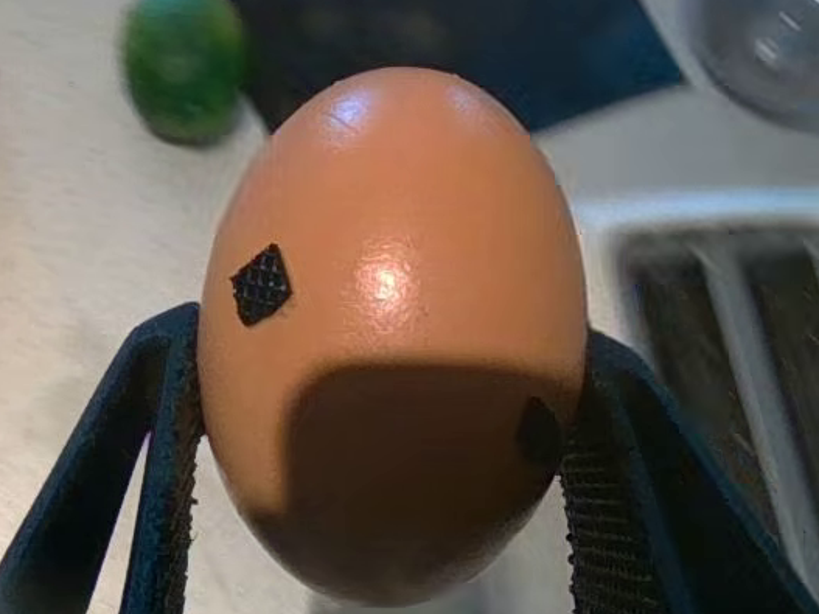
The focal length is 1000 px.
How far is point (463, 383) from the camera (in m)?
0.09
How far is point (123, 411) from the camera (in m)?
0.11
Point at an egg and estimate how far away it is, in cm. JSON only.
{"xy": [395, 274], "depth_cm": 9.1}
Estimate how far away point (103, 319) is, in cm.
47.8
